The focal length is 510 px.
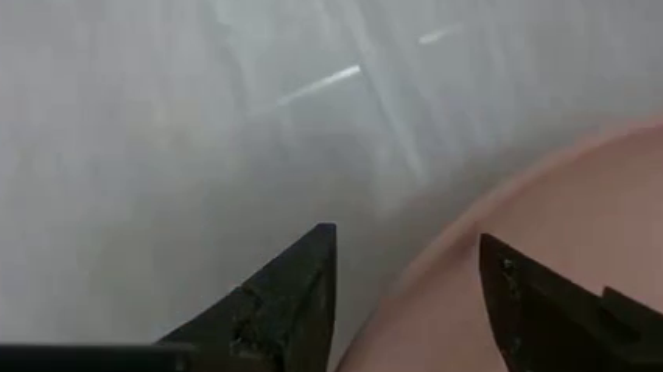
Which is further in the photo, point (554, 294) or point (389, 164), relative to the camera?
point (389, 164)

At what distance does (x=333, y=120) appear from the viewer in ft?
0.403

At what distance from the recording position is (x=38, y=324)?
12.2 cm

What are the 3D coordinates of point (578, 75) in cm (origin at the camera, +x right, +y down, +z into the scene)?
(6.3, -2.8, 12.5)

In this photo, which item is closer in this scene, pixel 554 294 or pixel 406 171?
pixel 554 294

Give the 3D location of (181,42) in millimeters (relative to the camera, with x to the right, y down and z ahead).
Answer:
(-36, -35, 121)

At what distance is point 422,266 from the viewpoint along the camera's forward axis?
0.393ft

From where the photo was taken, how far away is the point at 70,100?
121 millimetres

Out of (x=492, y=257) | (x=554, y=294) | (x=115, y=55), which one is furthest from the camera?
(x=115, y=55)

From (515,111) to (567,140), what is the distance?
0.015 meters

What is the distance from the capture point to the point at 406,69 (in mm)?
123

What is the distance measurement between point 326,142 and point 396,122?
0.059 ft

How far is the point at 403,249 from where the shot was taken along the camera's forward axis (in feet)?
0.410

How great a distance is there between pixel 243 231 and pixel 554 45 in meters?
0.091

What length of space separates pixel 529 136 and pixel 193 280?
3.56 inches

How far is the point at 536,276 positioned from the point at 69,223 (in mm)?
104

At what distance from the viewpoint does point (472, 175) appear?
0.125 metres

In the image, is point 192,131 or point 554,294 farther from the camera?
point 192,131

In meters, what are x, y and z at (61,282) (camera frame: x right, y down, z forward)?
(-0.064, 0.023, 0.122)

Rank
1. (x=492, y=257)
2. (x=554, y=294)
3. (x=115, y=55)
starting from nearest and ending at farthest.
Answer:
(x=554, y=294)
(x=492, y=257)
(x=115, y=55)

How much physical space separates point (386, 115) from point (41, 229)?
0.087 metres

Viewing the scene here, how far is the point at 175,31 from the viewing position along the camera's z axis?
12.1 cm

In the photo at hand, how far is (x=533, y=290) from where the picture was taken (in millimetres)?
77
